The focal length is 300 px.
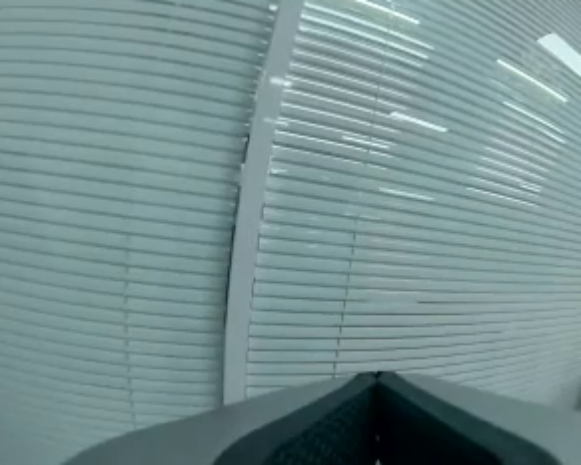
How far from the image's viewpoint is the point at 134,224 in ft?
1.361

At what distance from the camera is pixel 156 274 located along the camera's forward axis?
0.427 meters

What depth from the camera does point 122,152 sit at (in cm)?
40.0

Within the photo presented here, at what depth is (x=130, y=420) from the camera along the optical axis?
0.447 metres

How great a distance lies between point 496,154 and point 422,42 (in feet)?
0.817

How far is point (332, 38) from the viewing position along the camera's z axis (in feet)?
1.342

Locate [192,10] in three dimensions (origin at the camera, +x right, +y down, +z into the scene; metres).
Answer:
(-0.155, -0.312, 0.381)

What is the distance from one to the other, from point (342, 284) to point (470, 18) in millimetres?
547

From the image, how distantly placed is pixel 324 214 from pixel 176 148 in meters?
0.227

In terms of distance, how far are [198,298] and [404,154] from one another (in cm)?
38.2

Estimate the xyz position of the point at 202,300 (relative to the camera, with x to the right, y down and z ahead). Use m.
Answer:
(-0.129, 0.097, 0.440)

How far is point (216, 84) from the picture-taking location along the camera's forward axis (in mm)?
403

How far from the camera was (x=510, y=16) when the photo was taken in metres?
0.433

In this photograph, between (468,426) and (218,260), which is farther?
(218,260)

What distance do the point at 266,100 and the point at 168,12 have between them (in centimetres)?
19.6

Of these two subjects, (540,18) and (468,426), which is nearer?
(468,426)

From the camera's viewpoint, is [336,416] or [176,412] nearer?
[336,416]

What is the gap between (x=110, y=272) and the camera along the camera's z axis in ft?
1.373

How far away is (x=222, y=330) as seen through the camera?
450 millimetres

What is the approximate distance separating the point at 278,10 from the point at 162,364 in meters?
0.551

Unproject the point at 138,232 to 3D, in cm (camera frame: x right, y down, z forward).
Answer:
(-21.1, 0.0, 41.7)
